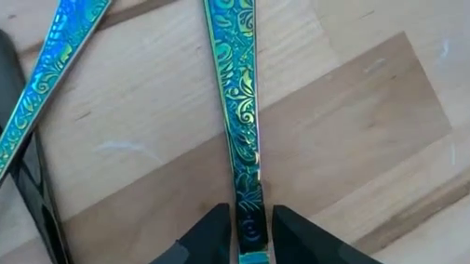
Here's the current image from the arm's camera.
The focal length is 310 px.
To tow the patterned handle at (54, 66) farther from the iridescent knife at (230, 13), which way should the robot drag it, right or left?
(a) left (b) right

a

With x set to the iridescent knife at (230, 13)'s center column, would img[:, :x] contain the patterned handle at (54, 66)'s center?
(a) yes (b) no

a

